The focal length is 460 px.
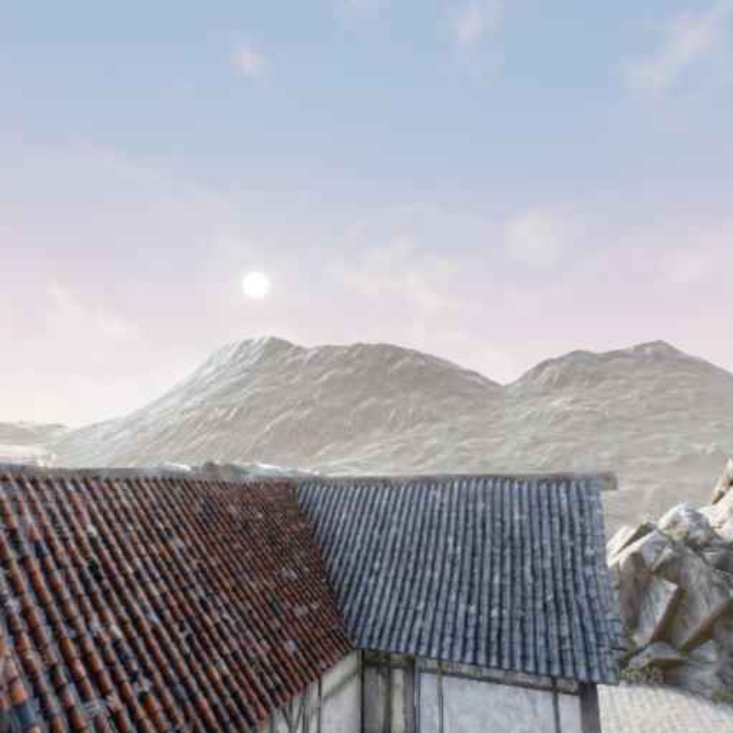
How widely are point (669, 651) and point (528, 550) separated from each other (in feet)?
32.8

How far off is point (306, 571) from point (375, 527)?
1.87m

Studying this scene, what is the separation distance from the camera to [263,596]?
7466 mm

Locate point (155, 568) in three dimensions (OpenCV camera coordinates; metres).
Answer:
(-2.97, 2.89, 6.34)

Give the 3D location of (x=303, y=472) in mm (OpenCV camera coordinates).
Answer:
(-3951, 6850, 28569)

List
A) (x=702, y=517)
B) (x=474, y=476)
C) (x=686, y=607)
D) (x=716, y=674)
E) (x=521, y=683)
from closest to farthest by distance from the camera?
(x=521, y=683) < (x=474, y=476) < (x=716, y=674) < (x=686, y=607) < (x=702, y=517)

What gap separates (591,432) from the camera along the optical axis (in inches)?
3112

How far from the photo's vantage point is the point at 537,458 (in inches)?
2724

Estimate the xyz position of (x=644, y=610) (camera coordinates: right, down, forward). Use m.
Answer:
(9.34, 8.27, 14.99)

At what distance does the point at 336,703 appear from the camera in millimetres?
7587

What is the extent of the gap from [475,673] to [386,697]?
1.84m

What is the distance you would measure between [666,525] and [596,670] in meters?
12.9

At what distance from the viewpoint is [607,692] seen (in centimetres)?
1296

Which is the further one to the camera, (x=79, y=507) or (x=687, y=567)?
(x=687, y=567)

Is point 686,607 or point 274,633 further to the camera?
point 686,607

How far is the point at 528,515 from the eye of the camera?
9213mm

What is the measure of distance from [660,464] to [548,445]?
15.8 m

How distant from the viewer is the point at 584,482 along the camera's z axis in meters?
9.46

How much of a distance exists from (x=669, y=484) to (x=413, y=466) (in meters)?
33.6

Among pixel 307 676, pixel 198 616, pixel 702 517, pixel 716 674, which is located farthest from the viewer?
pixel 702 517

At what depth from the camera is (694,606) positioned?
1412cm

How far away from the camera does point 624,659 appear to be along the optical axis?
14591mm

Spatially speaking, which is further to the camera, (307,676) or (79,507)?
(307,676)
